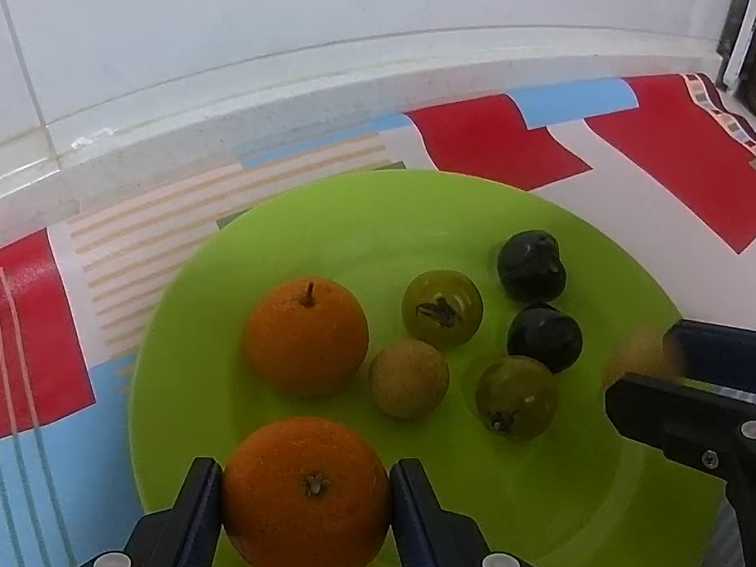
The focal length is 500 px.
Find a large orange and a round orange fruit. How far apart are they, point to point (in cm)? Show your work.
Large orange: pixel (304, 488), depth: about 9.6 cm
Round orange fruit: pixel (304, 337), depth: about 15.1 cm
Gap across the image: about 3.1 cm
Depth gap = 15.1 - 9.6 = 5.5 cm
Straight-line distance = sqrt(gap across the image^2 + depth gap^2) = sqrt(3.1^2 + 5.5^2) = 6.3 cm
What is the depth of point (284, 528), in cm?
9.4
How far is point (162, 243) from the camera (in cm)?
21.6
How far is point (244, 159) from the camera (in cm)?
23.8
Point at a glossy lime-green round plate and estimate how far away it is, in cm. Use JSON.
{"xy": [581, 502], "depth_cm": 14.4}
